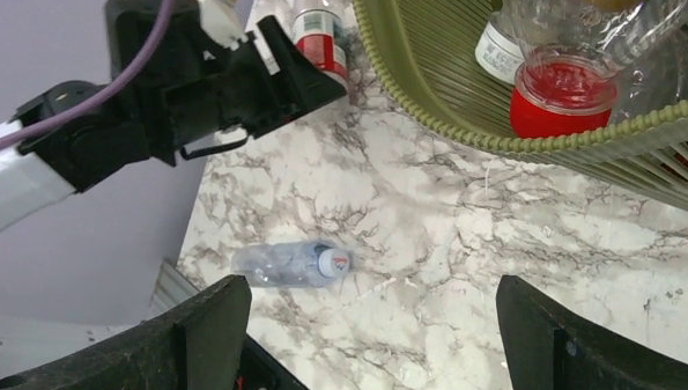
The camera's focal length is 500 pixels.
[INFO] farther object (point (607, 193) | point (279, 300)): point (279, 300)
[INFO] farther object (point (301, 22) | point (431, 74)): point (301, 22)
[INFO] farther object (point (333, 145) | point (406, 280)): point (333, 145)
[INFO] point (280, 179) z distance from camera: 712 millimetres
